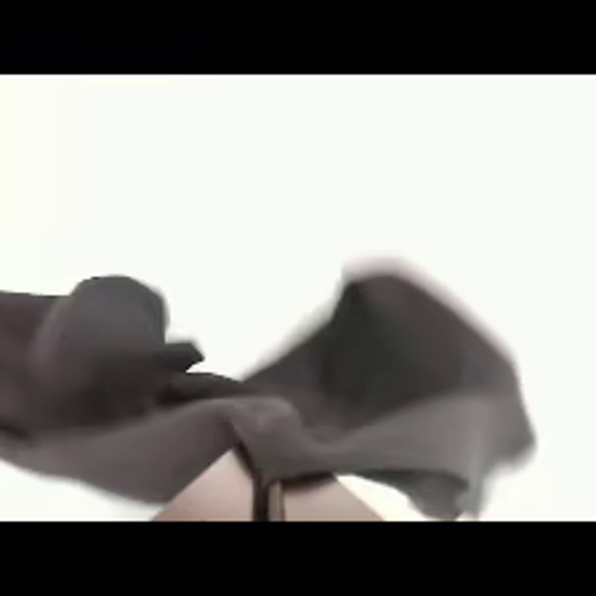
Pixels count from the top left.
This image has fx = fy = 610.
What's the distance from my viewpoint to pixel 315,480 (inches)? 6.0 inches or so.
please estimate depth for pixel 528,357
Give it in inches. Maybe 16.0 inches.
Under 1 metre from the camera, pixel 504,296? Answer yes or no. yes
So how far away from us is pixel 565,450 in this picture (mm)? I'd say 387 millimetres.
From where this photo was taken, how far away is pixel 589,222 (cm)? The depth is 39.3 centimetres.
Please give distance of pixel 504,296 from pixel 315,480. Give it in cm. ~31.6 centimetres
